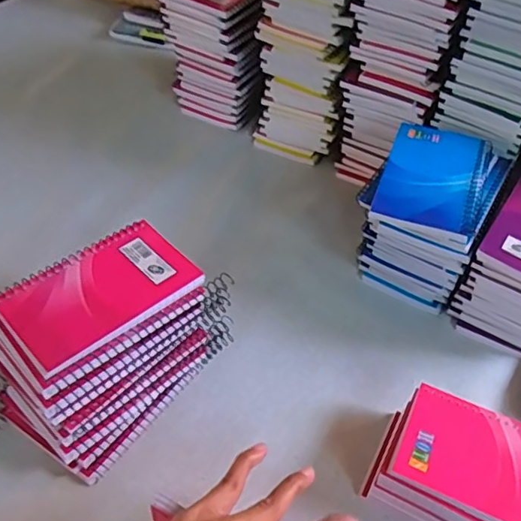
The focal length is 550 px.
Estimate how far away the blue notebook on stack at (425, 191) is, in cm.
48.5
